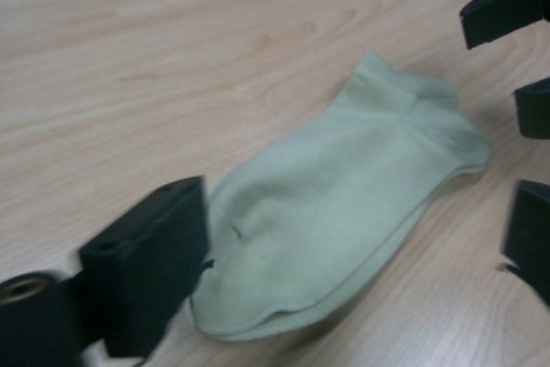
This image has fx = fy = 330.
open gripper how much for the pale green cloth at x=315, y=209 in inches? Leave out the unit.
3.0

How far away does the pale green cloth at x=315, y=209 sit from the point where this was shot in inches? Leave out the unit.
6.3

